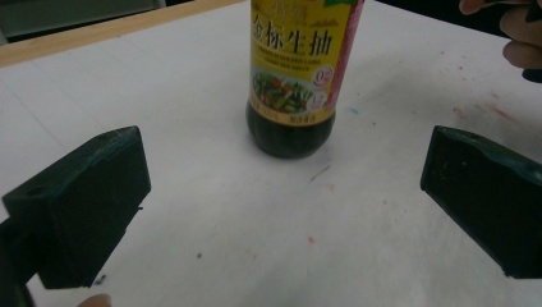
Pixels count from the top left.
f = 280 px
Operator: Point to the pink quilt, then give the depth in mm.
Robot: I can't spot any pink quilt.
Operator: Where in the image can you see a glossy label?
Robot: [301, 58]
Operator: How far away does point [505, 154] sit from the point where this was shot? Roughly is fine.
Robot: Maybe 65 mm.
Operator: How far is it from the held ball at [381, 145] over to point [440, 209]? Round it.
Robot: I don't see the held ball anywhere in the frame.
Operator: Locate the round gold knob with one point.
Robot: The camera can't see the round gold knob from here.
